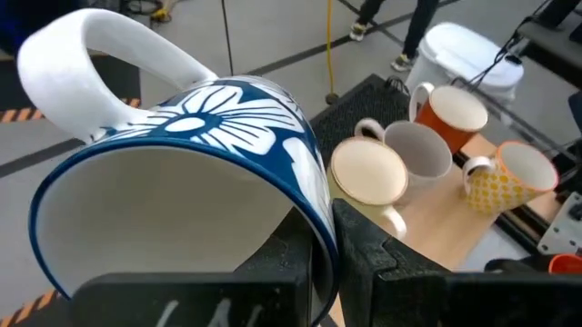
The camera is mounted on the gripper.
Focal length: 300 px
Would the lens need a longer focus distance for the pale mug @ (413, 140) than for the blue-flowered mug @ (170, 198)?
Yes
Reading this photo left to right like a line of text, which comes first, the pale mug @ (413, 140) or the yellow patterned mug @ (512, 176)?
The pale mug
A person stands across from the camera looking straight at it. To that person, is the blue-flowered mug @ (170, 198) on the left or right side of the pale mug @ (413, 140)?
Right
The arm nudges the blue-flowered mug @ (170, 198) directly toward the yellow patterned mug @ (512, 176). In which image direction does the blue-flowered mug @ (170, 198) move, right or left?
Right
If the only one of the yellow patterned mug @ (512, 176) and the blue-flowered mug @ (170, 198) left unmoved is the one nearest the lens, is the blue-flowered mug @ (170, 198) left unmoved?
Yes
